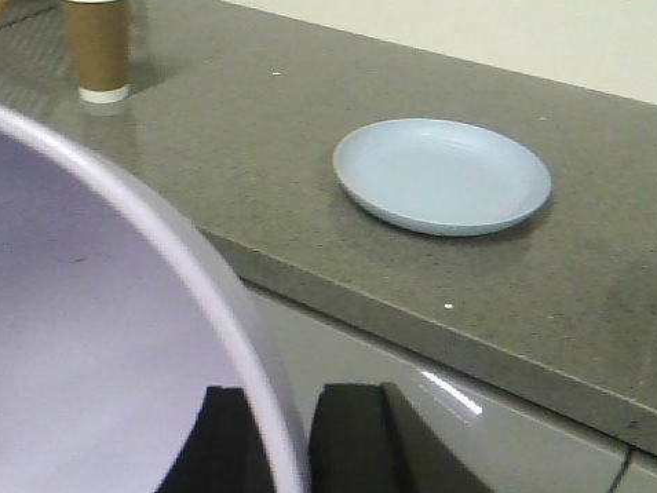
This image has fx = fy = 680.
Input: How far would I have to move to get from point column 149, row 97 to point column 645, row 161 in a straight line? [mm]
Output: 614 mm
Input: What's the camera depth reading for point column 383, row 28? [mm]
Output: 1123 mm
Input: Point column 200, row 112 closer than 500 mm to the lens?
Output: no
